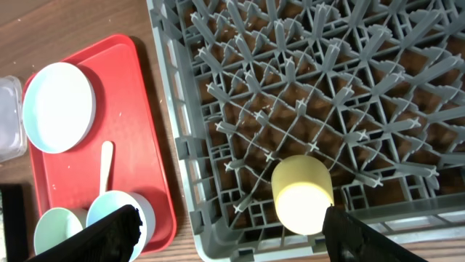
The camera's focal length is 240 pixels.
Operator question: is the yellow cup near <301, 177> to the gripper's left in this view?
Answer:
no
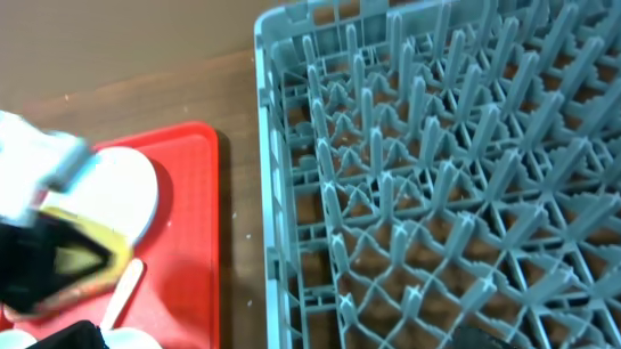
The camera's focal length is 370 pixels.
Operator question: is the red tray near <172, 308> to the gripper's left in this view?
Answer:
yes
